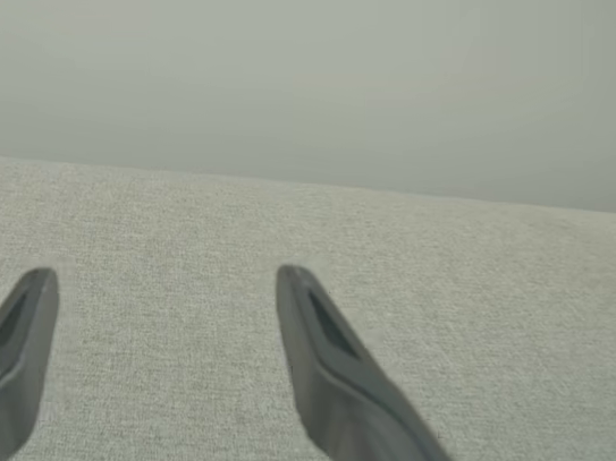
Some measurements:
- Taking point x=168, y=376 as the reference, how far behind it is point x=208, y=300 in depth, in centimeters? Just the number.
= 5.2
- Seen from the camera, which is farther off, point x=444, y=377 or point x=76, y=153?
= point x=76, y=153
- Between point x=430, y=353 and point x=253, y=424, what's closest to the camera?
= point x=253, y=424
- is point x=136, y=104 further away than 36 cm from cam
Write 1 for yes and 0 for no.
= 1
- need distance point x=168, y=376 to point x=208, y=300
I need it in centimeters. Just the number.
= 6.1
